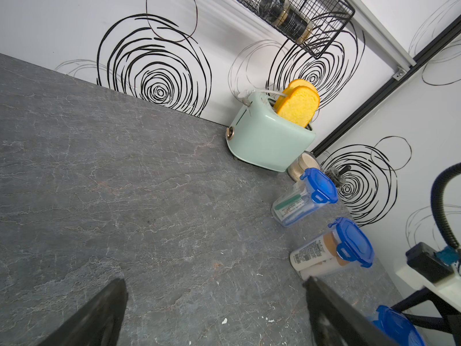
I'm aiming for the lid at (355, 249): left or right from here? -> right
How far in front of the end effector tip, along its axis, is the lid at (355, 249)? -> 194mm
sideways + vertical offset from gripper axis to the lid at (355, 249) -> 257mm right, then 183mm down
